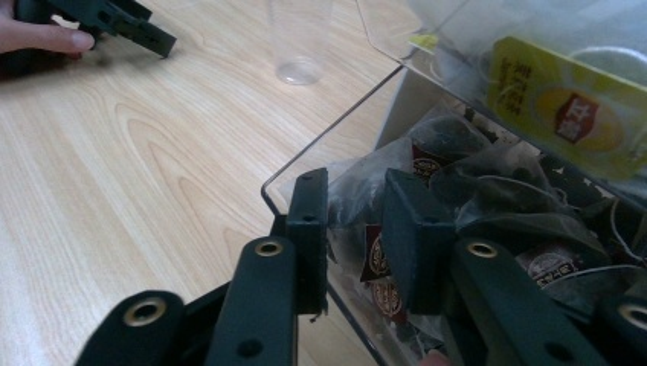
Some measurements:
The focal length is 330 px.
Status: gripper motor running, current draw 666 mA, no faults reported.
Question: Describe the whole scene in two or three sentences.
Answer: A black gripper reaches toward a clear container filled with tea bags that have dark tags, on a light wood-grain table. Above it is another clear container holding a packet or tag in yellow with a red logo. A clear plastic cup stands on the table, and a hand holding a black device is visible at the upper left.

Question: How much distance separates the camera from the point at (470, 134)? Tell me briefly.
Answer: About 13.7 cm from the camera.

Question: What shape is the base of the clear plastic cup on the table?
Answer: Round

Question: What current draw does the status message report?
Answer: The reported current draw is 666 mA.

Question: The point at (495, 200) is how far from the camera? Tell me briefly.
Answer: It's 12.1 cm away.

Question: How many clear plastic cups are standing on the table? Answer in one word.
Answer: One

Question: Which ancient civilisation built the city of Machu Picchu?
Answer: Machu Picchu was built by the Inca.

